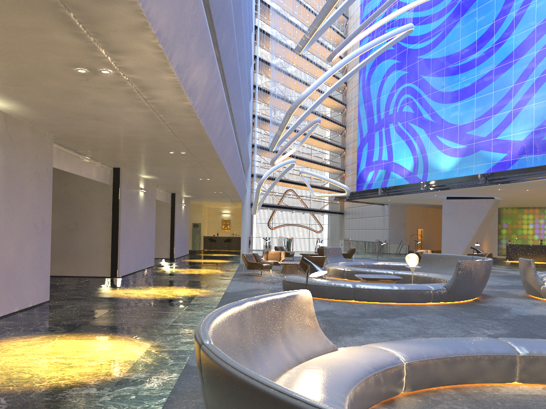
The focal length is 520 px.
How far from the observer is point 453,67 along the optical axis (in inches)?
1238

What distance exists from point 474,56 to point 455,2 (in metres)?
4.20

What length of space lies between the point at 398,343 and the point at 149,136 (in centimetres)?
726

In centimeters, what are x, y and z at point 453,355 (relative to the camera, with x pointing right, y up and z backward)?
(180, -151, -508)

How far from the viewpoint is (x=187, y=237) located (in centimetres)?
3141

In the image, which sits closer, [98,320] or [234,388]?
[234,388]

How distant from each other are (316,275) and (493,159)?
1011 inches

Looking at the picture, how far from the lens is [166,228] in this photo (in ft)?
88.2

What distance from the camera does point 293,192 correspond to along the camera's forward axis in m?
59.8

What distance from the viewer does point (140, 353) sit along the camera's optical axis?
6.33 m

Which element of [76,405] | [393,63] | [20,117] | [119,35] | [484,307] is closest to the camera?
[76,405]

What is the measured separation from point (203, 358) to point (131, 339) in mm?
5119

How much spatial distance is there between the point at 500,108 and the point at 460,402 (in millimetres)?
26018

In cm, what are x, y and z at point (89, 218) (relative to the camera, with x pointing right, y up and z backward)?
(-572, -43, -1607)

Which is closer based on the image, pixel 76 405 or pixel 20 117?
pixel 76 405

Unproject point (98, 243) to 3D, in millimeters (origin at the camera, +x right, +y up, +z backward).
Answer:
(-5437, -1227, -16044)

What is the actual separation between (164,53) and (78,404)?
3.64 m

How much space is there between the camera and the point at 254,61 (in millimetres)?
45850

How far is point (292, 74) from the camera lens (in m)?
51.2

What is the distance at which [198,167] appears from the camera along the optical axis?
15.9m

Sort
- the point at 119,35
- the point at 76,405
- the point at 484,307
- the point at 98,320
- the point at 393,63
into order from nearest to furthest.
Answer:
the point at 76,405 < the point at 119,35 < the point at 98,320 < the point at 484,307 < the point at 393,63

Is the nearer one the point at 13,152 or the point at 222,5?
the point at 13,152

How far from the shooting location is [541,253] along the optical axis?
107 ft
